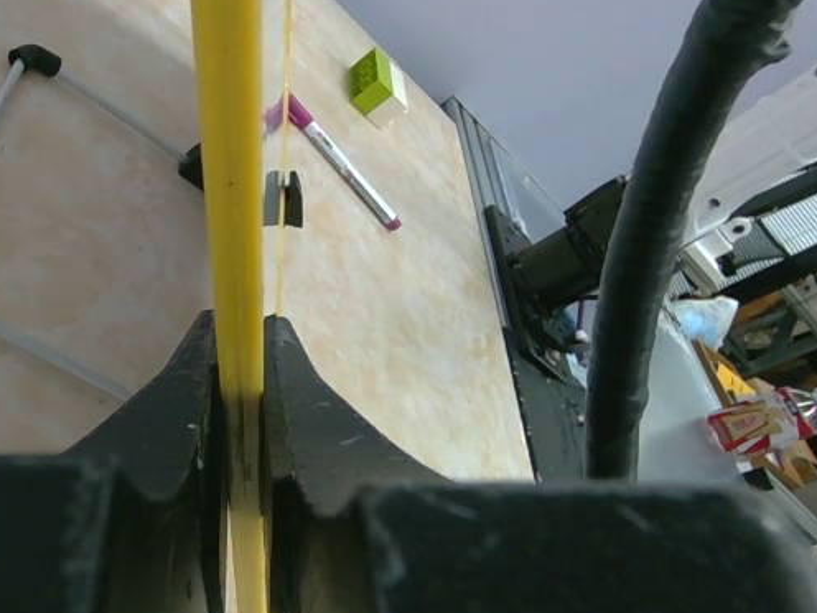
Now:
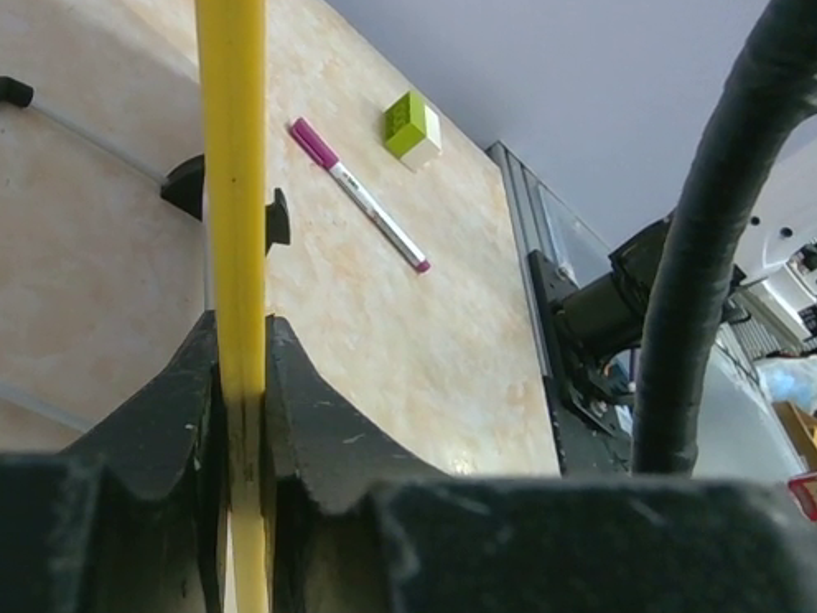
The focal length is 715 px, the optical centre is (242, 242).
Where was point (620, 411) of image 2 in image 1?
[570, 358]
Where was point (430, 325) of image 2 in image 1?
[402, 282]
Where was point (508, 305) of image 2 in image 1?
[469, 261]
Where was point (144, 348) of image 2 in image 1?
[146, 315]
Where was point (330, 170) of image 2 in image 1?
[304, 129]
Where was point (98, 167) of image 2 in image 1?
[87, 130]
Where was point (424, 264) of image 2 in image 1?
[394, 222]
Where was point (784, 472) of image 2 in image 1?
[704, 408]
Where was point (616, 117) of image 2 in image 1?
[566, 75]
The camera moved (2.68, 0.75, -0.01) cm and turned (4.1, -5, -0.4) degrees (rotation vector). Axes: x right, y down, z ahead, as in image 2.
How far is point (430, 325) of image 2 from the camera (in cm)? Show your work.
In image 1: (402, 282)
Lens distortion: small
Corrected for the turn = (402, 282) rotated by (-4.1, 5, 0.4) degrees = (470, 337)
Shift in x = 470 - 430 = 40 px
Pixels from centre = 470 - 242 = 228 px
Depth = (focal length * move right - pixels from centre * move ahead) / shift = (715 * 2.68 - 228 * (-0.01)) / 40 = (1916.2 - (-2.28)) / 40 = 1918.48 / 40 = 48.0 cm
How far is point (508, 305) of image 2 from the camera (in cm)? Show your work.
In image 1: (469, 261)
Lens distortion: small
Corrected for the turn = (469, 261) rotated by (-4.1, 5, 0.4) degrees = (541, 316)
Shift in x = 541 - 508 = 33 px
Pixels from centre = 541 - 242 = 299 px
Depth = (focal length * move right - pixels from centre * move ahead) / shift = (715 * 2.68 - 299 * (-0.01)) / 33 = (1916.2 - (-2.99)) / 33 = 1919.19 / 33 = 58.2 cm
